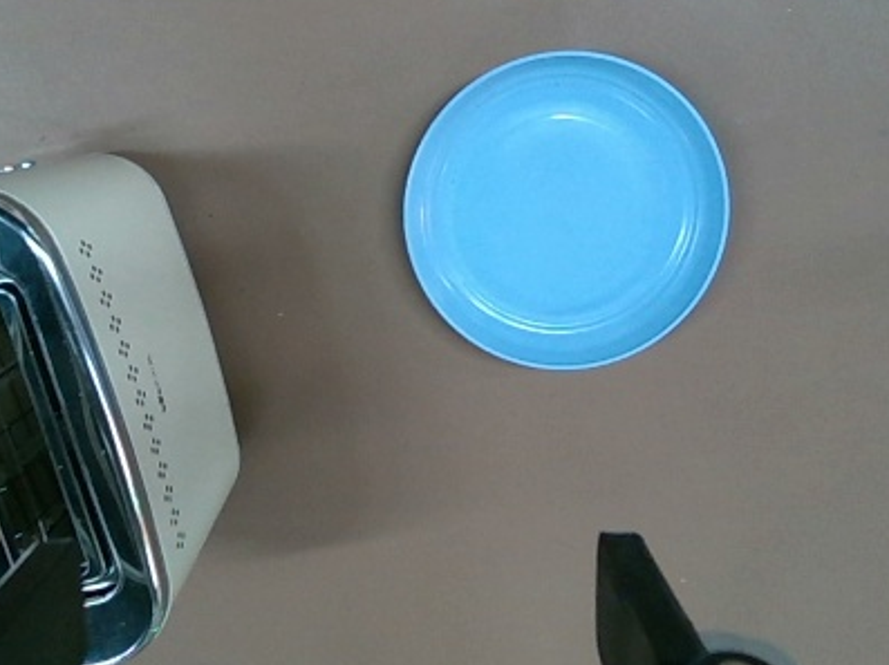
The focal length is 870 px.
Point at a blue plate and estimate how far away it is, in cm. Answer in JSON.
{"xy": [565, 193], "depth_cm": 54.8}
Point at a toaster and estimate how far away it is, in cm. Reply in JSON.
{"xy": [32, 285], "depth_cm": 38.9}
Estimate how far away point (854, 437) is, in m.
0.577
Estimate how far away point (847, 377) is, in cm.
57.0
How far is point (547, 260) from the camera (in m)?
0.556
